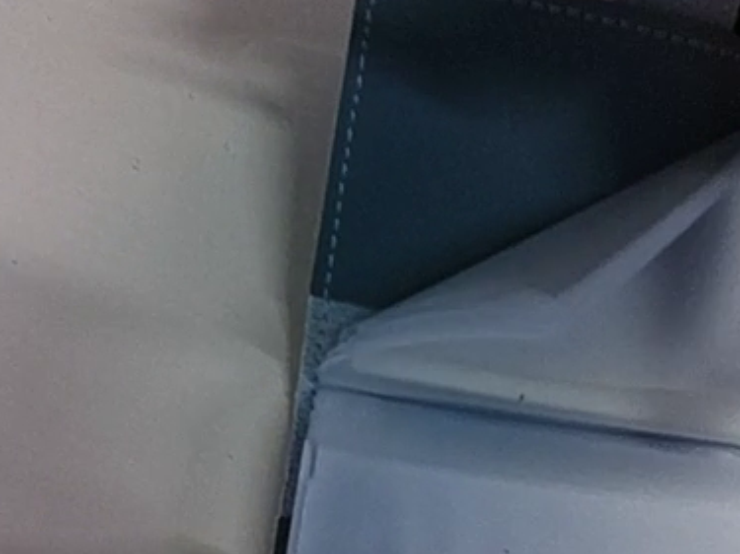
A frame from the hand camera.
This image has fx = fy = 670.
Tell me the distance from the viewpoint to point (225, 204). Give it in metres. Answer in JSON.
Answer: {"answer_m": 0.137}
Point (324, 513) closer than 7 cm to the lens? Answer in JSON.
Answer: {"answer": false}
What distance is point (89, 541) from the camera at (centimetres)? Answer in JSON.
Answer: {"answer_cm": 12.3}
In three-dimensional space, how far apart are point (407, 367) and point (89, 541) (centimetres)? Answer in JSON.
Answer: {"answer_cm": 7.5}
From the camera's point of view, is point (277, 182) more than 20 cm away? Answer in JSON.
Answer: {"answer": false}
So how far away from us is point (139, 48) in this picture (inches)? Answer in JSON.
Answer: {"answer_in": 5.7}
